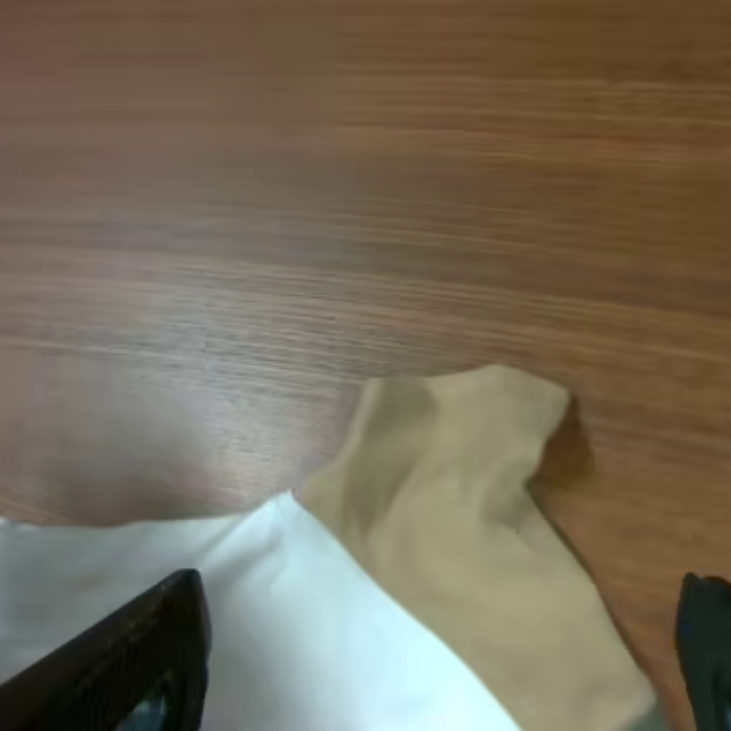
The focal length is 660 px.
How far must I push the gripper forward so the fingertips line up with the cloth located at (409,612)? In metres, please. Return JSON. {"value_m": 0.089}
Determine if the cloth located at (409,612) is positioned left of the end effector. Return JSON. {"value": true}
